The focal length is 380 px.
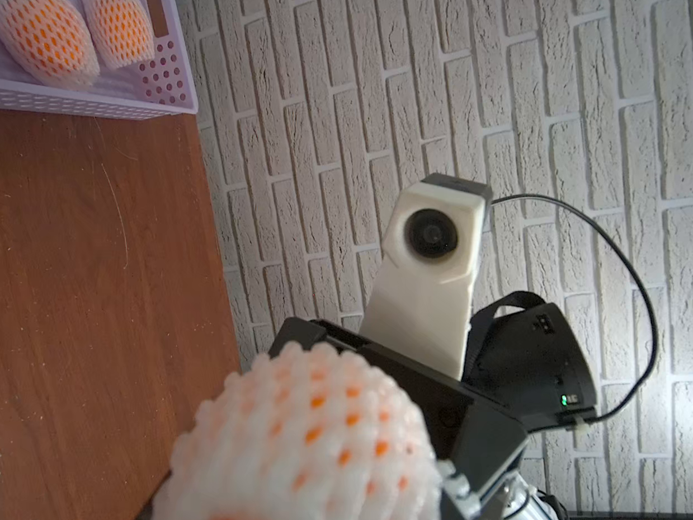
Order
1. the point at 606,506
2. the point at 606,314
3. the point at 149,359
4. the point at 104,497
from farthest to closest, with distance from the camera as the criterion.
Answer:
the point at 606,506, the point at 606,314, the point at 149,359, the point at 104,497

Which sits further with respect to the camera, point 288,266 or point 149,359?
point 288,266

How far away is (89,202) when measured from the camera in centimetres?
36.4

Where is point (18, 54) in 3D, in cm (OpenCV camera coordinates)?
(-28.1, -16.6, 28.5)

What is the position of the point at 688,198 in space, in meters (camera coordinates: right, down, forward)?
(0.492, -0.086, 0.615)

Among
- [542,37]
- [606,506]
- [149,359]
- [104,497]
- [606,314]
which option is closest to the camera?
[104,497]

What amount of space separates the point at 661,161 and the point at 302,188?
1.775 feet

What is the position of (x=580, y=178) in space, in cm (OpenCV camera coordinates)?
(35.2, -11.8, 62.4)

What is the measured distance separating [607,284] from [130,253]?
70.2 centimetres

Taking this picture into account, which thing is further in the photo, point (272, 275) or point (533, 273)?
point (272, 275)

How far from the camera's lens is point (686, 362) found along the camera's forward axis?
65.9 cm

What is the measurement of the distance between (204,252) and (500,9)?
1.892ft

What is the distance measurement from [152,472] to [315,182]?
1.537ft

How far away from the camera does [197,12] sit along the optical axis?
634mm

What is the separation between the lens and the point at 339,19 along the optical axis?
615mm

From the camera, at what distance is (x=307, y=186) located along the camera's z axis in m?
0.67

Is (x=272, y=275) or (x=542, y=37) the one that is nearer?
(x=542, y=37)

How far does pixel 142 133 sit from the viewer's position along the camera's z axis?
1.517 feet

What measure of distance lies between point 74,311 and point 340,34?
1.801 feet

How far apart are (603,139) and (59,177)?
2.363 feet

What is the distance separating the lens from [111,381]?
0.37 meters

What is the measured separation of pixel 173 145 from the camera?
1.744ft

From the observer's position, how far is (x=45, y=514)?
0.29 meters
